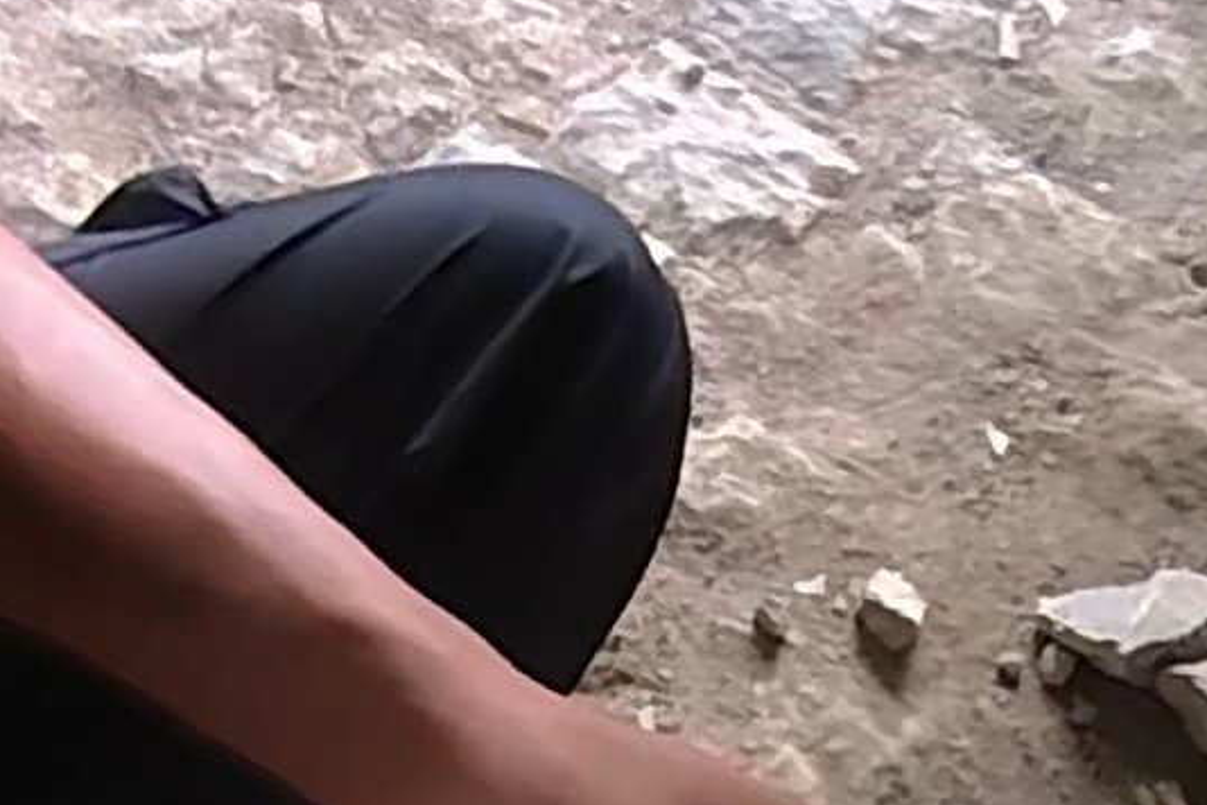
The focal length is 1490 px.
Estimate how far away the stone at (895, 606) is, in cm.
76.9
